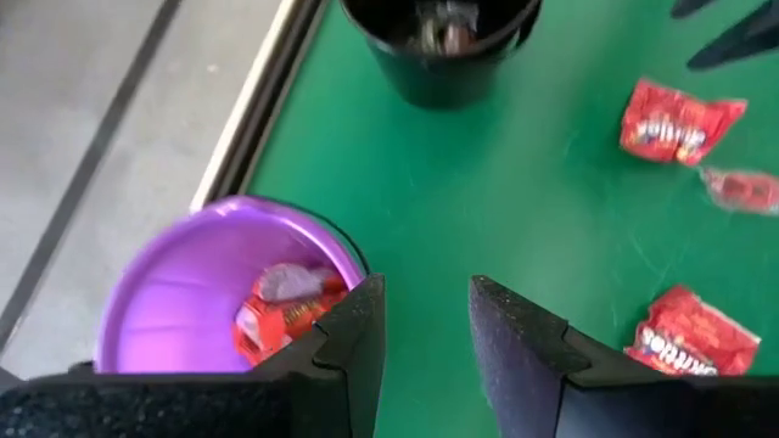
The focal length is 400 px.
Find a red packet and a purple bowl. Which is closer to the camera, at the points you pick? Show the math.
Red packet: at (677, 125), depth ≈ 31.9 cm
Purple bowl: at (183, 291), depth ≈ 27.1 cm
Depths: 27.1 < 31.9
Answer: purple bowl
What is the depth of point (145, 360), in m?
0.248
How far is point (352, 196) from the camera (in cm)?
36.4
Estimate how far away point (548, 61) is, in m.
0.360
